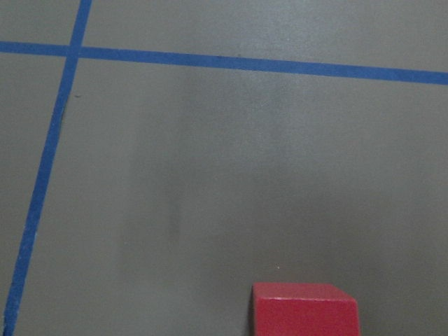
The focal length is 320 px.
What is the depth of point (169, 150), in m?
0.24
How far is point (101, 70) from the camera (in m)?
0.26
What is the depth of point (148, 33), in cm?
26.3
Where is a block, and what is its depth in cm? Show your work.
Position in the image: (288, 309)
Opposite edges: (254, 309), (357, 309)
Span in the image = 357 − 254 = 103 px
Physical span ≈ 5.2 cm
Distance from the camera = focal length × physical span ÷ span in the image = 320 × 5.2 ÷ 103 = 16.2 cm
